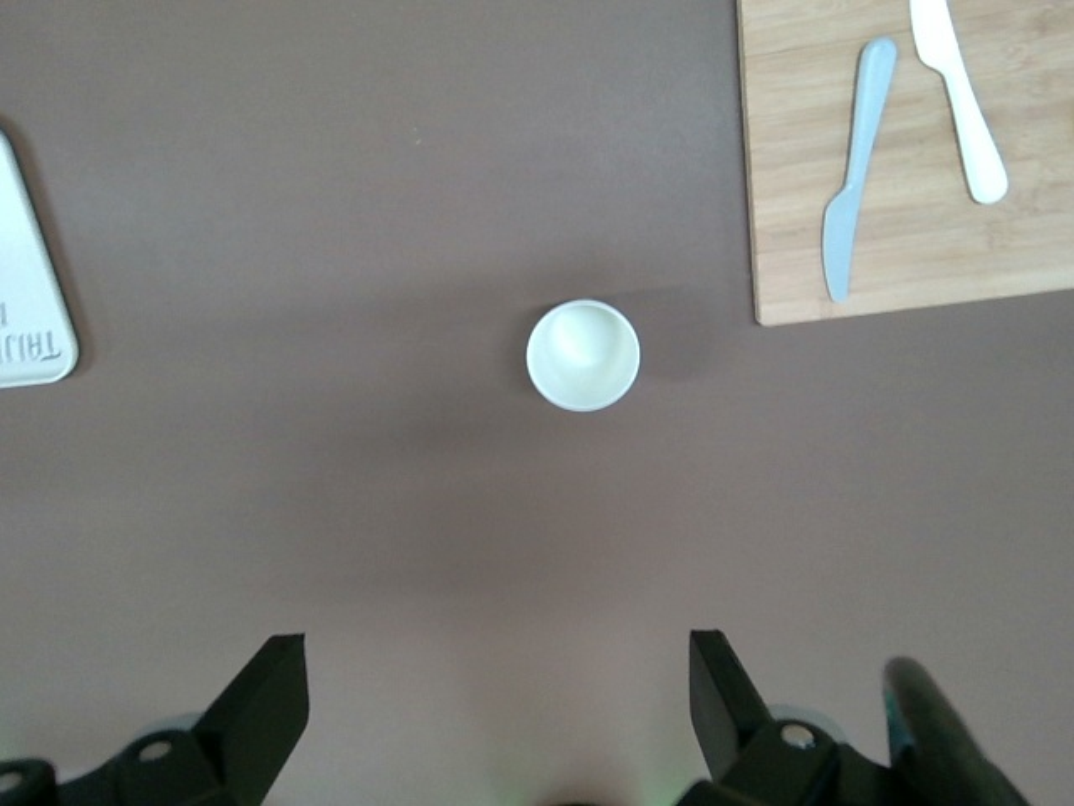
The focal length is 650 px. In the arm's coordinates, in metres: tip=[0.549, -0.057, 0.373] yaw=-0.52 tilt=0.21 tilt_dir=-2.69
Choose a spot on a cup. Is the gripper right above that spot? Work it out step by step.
Cup: pixel (583, 351)
Where the gripper would land: (574, 360)
Offset right in the picture ≈ 0.007 m
Offset up in the picture ≈ 0.006 m
Picture right, in the arm's axes = (cos(yaw), sin(yaw)) = (cos(-0.52), sin(-0.52)) = (0.868, -0.497)
Picture up, in the arm's axes = (-sin(yaw), cos(yaw)) = (0.497, 0.868)
Move = offset right × picture right + offset up × picture up = 0.007 × (0.868, -0.497) + 0.006 × (0.497, 0.868) = (0.009, 0.002) m
Target = tip + move = (0.549, -0.057) + (0.009, 0.002) = (0.558, -0.055) m
Distance to move = √(0.009² + 0.002²) = 0.009 m
Lined up (within 0.02 m)? 0.009 < 0.02, so yes
